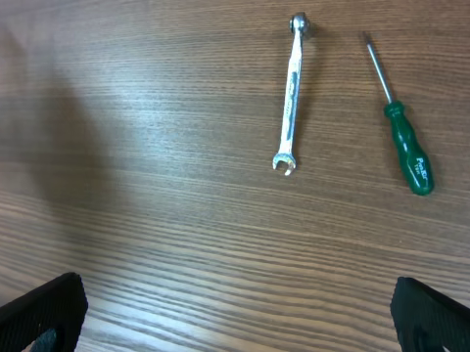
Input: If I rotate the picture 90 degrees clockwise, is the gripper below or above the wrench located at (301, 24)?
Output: above
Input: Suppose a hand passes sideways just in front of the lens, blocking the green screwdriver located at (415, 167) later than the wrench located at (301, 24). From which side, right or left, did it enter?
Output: left
